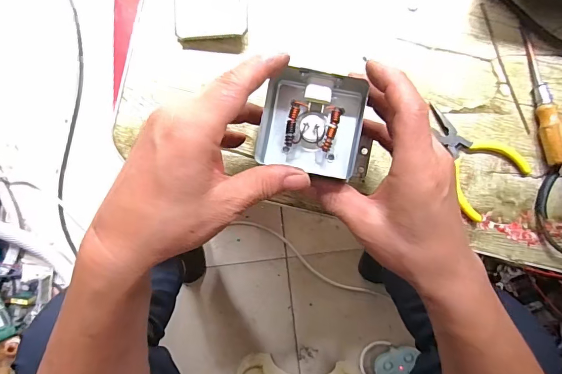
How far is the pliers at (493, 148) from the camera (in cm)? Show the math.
Opposite edges: (430, 103), (480, 222)
Actual size parallel to the image plane ≈ 13.0 cm
Size in the image = √((480 - 430)² + (222 - 103)²) = 129 px
Focal length ≈ 370 px
Depth = focal length · actual size / size in the image = 370 · 13.0 / 129 = 37.3 cm
